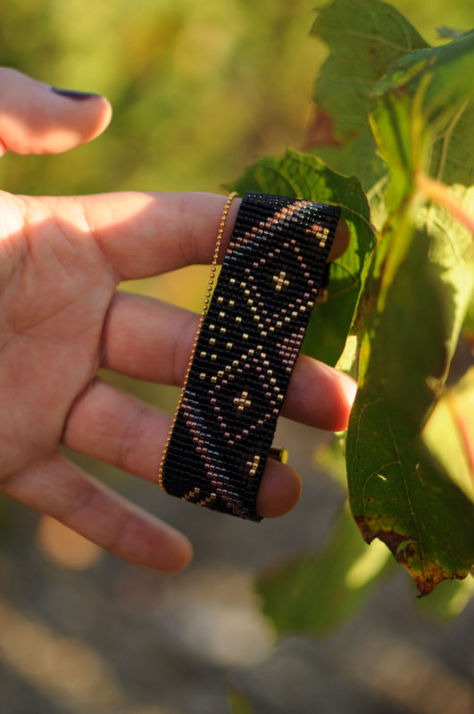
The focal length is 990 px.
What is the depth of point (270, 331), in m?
0.23
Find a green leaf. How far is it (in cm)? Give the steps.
Pixel: (348, 264)
Endpoints: (296, 152), (336, 361)
Size in pixels = √((336 - 296)² + (361 - 152)²) = 213 px
True size ≈ 4.8 cm
Distance = focal length × true size / size in pixels = 990 × 4.8 / 213 = 22.3 cm
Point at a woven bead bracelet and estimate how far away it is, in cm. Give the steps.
Pixel: (247, 351)
Endpoints: (202, 503), (293, 198)
Size in pixels = √((293 - 202)² + (503 - 198)²) = 318 px
True size ≈ 7.3 cm
Distance = focal length × true size / size in pixels = 990 × 7.3 / 318 = 22.7 cm
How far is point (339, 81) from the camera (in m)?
0.23
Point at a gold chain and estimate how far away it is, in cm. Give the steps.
Pixel: (201, 322)
Endpoints: (161, 485), (233, 191)
Size in pixels = √((233 - 161)² + (485 - 191)²) = 303 px
True size ≈ 7.2 cm
Distance = focal length × true size / size in pixels = 990 × 7.2 / 303 = 23.5 cm
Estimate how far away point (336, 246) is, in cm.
22.5
